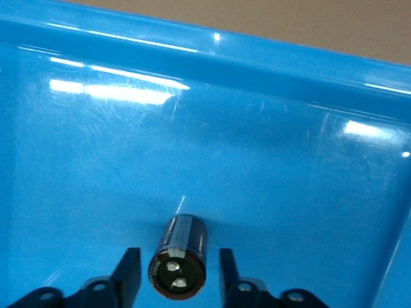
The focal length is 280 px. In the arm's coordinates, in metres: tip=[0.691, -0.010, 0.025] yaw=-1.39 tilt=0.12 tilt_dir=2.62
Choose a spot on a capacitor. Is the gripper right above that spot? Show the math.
Capacitor: pixel (180, 245)
Going straight down, the gripper lands at: (178, 273)
Error right in the picture ≈ 0.005 m
Error up in the picture ≈ 0.026 m
Picture right, in the arm's axes = (cos(yaw), sin(yaw)) = (cos(-1.39), sin(-1.39)) = (0.180, -0.984)
Picture up, in the arm's axes = (-sin(yaw), cos(yaw)) = (0.984, 0.180)
Move = error right × picture right + error up × picture up = 0.005 × (0.180, -0.984) + 0.026 × (0.984, 0.180) = (0.026, 0.000) m
Target = tip + move = (0.691, -0.010) + (0.026, 0.000) = (0.717, -0.010) m
Length of the move = √(0.026² + 0.000²) = 0.026 m
Lined up (within 0.02 m)? 0.026 ≥ 0.02, so no
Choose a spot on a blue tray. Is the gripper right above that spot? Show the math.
Blue tray: pixel (289, 171)
Going straight down, the gripper lands at: (178, 273)
Error right in the picture ≈ 0.067 m
Error up in the picture ≈ 0.055 m
Picture right, in the arm's axes = (cos(yaw), sin(yaw)) = (cos(-1.39), sin(-1.39)) = (0.180, -0.984)
Picture up, in the arm's axes = (-sin(yaw), cos(yaw)) = (0.984, 0.180)
Move = error right × picture right + error up × picture up = 0.067 × (0.180, -0.984) + 0.055 × (0.984, 0.180) = (0.066, -0.056) m
Target = tip + move = (0.691, -0.010) + (0.066, -0.056) = (0.757, -0.066) m
Length of the move = √(0.066² + (-0.056)²) = 0.087 m
Lined up (within 0.02 m)? 0.087 ≥ 0.02, so no
